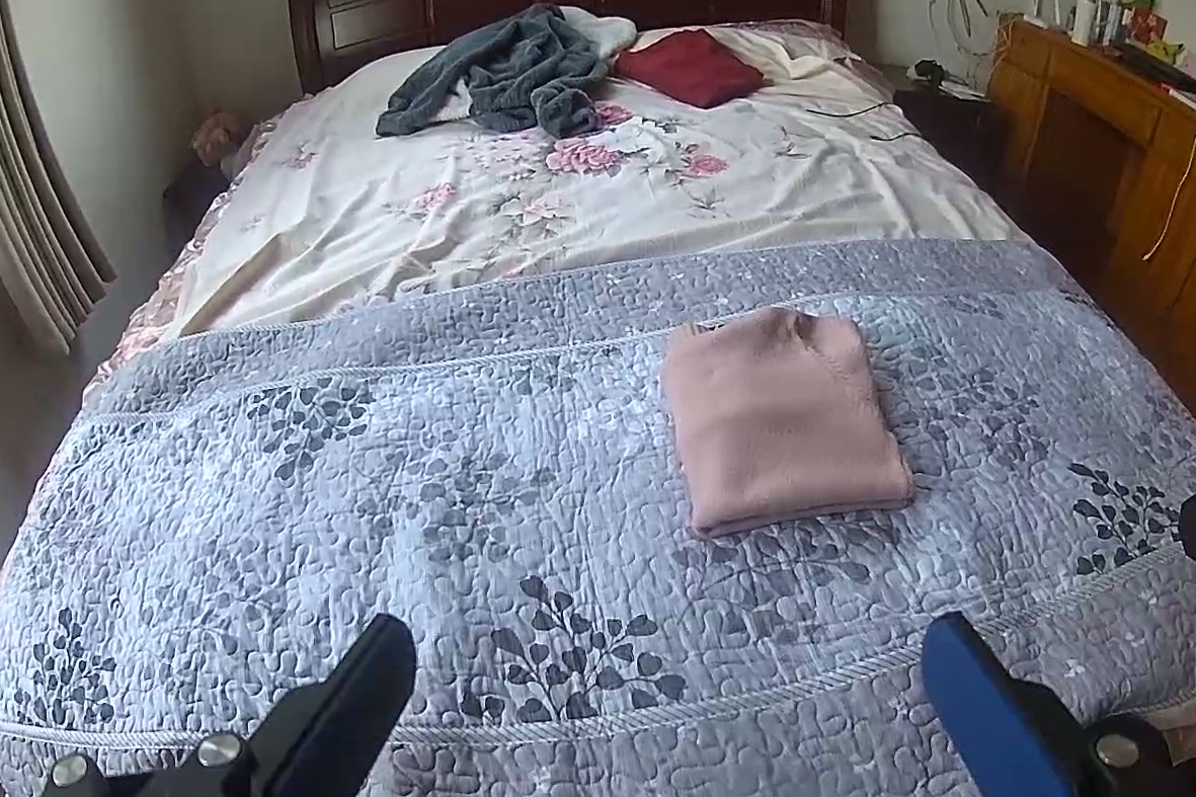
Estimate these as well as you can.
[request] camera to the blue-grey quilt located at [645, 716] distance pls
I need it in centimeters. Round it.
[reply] 47 cm
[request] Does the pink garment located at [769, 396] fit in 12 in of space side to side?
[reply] Yes
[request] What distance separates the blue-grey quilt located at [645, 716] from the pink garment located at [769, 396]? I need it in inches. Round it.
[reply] 13 in
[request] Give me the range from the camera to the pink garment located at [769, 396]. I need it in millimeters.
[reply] 623 mm
